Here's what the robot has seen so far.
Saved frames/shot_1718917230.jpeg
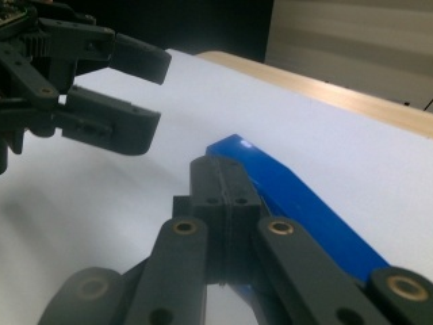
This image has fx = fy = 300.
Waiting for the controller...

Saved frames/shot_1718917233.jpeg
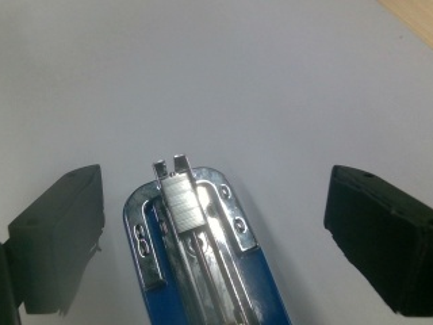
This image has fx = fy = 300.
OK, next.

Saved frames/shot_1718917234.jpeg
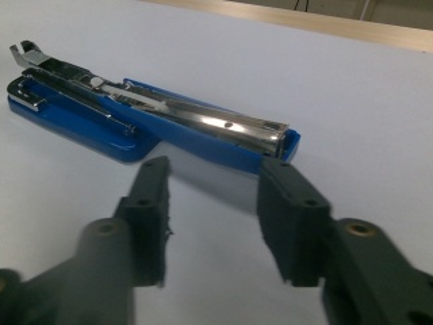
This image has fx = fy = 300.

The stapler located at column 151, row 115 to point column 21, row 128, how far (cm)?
about 11.5 cm
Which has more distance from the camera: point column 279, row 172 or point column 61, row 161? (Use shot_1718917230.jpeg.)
point column 61, row 161
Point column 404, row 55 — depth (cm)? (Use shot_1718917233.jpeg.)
about 21.4 cm
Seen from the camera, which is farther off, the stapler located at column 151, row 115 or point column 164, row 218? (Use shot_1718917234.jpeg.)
the stapler located at column 151, row 115
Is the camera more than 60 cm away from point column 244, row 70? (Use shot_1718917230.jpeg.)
no
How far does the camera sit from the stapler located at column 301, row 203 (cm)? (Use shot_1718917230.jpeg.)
about 13.8 cm
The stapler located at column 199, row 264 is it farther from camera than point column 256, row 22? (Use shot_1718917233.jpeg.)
no
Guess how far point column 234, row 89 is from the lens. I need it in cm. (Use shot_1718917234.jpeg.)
about 22.6 cm
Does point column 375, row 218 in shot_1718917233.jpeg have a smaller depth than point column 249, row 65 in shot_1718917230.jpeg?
yes
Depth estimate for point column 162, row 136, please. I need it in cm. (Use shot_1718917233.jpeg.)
about 17.4 cm
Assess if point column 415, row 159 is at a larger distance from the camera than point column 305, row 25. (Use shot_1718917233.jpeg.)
no
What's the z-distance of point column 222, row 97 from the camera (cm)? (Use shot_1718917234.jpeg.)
about 22.1 cm
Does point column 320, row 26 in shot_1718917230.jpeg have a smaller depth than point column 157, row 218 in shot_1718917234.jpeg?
no
